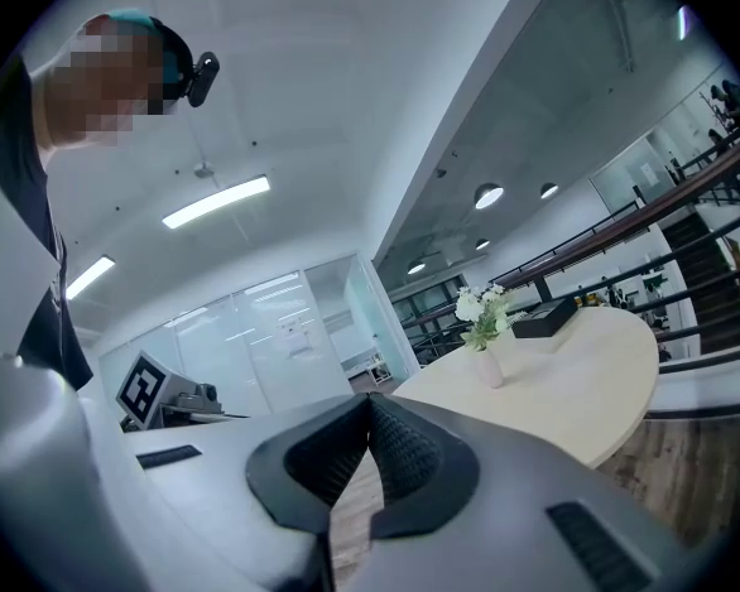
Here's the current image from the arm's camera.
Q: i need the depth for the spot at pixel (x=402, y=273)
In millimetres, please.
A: Estimated at 4890 millimetres.
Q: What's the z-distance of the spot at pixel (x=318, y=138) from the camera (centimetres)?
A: The depth is 210.4 centimetres.
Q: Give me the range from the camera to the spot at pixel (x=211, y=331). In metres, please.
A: Looks like 2.288 metres.
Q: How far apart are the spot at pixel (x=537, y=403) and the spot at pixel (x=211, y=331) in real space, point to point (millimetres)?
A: That's roughly 3334 millimetres.
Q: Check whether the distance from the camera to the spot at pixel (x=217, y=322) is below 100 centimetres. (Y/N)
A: N
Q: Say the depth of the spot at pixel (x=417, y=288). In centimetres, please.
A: Estimated at 487.4 centimetres.
